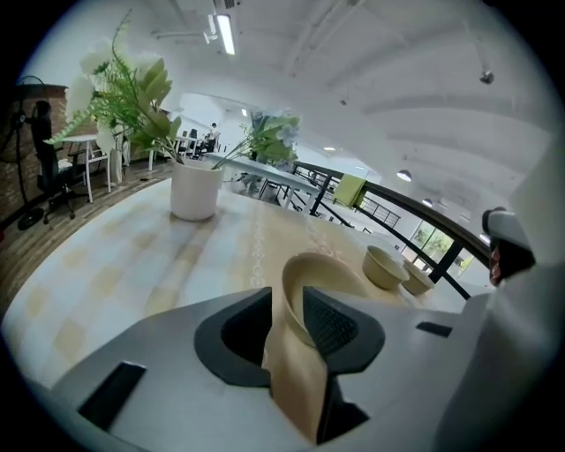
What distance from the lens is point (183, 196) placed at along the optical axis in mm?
175

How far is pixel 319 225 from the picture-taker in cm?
42.1

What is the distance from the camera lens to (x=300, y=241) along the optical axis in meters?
0.287

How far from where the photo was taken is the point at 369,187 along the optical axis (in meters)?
0.938

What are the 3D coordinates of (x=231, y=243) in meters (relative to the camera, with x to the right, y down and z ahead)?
(-0.084, 0.028, 0.199)

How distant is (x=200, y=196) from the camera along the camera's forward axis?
0.627ft

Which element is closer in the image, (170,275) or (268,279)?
(170,275)

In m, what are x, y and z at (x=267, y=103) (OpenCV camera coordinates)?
(-0.502, -3.318, 2.857)

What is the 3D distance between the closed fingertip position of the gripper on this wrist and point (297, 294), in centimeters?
5.8

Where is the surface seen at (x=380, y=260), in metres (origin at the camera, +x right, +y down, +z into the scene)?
(0.240, 0.089, 0.288)

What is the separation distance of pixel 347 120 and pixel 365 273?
4.949m

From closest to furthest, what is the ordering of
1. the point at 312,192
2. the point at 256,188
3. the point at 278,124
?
the point at 278,124 < the point at 312,192 < the point at 256,188

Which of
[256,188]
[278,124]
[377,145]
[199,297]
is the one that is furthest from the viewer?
[377,145]

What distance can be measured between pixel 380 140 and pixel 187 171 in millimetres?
5853

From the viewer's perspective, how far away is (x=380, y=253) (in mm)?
290

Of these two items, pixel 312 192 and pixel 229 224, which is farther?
pixel 312 192

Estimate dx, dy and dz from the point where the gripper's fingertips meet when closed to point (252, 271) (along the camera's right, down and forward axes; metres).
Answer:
(-0.052, 0.007, 0.057)

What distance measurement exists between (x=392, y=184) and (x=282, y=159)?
6.747m

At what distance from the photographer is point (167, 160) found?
9.456 ft

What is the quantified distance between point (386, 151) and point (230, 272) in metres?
6.155

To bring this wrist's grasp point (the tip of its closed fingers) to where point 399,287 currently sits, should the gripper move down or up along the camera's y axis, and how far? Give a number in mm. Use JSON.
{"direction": "down", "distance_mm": 105}

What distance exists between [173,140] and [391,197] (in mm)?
1069

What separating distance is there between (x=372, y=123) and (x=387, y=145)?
1.101 meters

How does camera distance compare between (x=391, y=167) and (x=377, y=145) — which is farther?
(x=391, y=167)

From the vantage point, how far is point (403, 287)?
0.868ft

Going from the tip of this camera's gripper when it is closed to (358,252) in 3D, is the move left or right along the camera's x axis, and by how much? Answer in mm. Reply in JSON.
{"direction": "right", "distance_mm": 205}

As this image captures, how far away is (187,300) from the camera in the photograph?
101 mm
